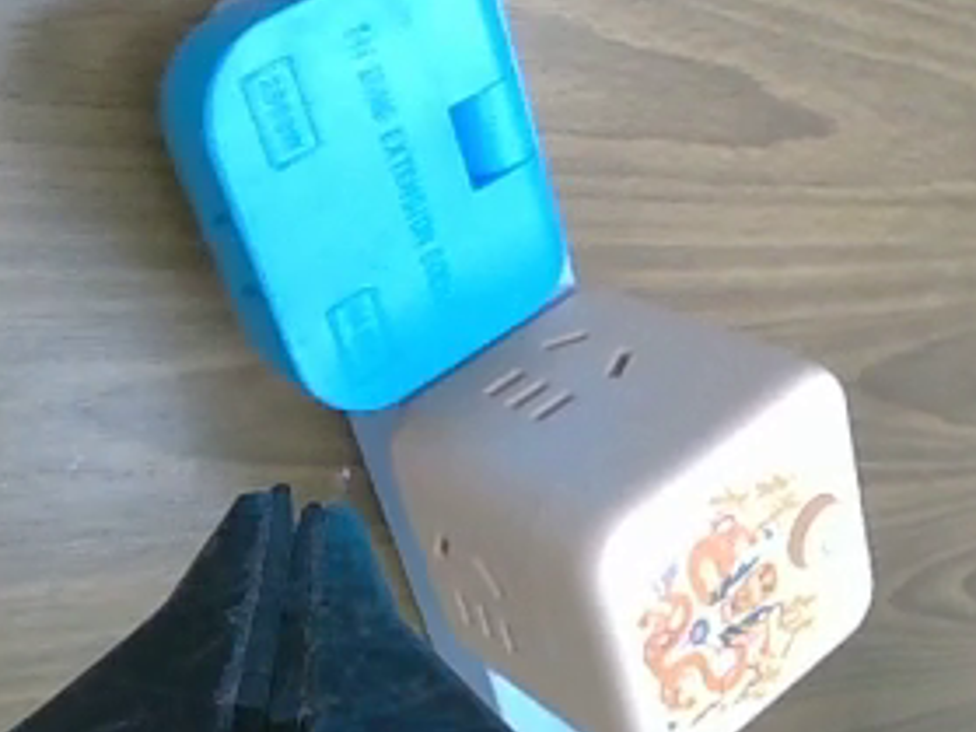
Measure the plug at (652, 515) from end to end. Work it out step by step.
True size ≈ 7.1 cm
Endpoints: (501, 341), (795, 680)
Size in pixels = √((795 - 501)² + (680 - 341)²) = 449 px
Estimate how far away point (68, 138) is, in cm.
22.6
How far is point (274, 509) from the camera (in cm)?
13.8
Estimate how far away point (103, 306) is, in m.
0.237
